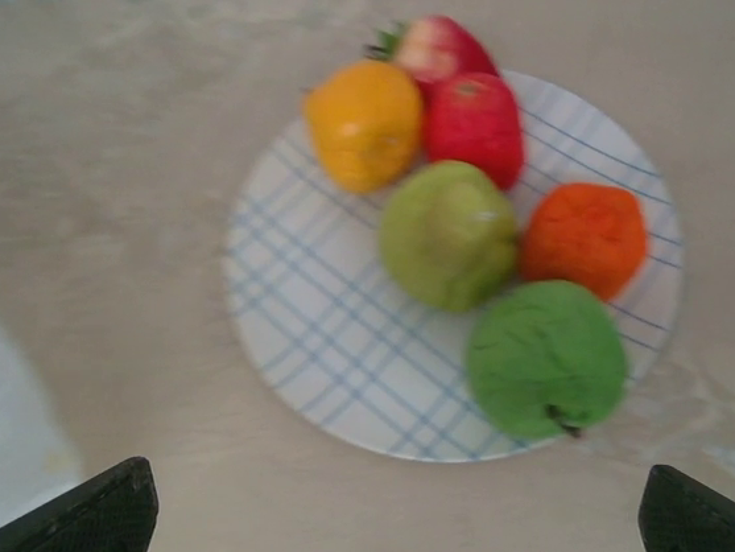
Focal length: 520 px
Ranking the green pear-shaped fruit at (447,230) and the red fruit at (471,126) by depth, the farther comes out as the red fruit.
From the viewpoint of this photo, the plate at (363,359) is 10.9in away.
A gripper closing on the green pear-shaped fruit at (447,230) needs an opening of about 2.8in.
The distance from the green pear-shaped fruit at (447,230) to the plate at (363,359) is 3.7in.
